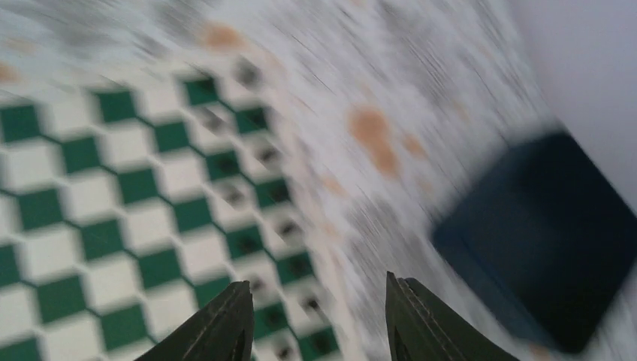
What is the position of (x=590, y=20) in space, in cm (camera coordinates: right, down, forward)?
(30.6, -18.3, 36.1)

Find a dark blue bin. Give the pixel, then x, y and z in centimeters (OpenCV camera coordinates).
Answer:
(541, 233), at (27.4, 6.2, 39.6)

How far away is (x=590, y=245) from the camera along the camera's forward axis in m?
0.394

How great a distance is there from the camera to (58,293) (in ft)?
0.836

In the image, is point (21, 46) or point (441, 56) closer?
point (21, 46)

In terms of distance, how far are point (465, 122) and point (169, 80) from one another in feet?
1.073

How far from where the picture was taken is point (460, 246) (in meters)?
0.302

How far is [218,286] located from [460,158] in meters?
0.295

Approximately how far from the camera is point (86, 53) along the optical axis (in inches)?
11.32

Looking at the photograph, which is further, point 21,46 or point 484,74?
point 484,74

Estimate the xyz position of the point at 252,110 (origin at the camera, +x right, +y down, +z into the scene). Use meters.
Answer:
(-0.067, -0.071, 0.318)

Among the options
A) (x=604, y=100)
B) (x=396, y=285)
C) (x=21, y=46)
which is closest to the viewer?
(x=396, y=285)

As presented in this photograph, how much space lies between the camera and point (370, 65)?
362mm

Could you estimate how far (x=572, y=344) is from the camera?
323 millimetres

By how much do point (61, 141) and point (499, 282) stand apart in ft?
1.335

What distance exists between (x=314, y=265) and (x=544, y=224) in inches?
11.80

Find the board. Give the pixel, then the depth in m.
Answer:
[113, 203], 0.274 m

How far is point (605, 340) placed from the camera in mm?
385

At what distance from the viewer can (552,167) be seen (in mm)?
375
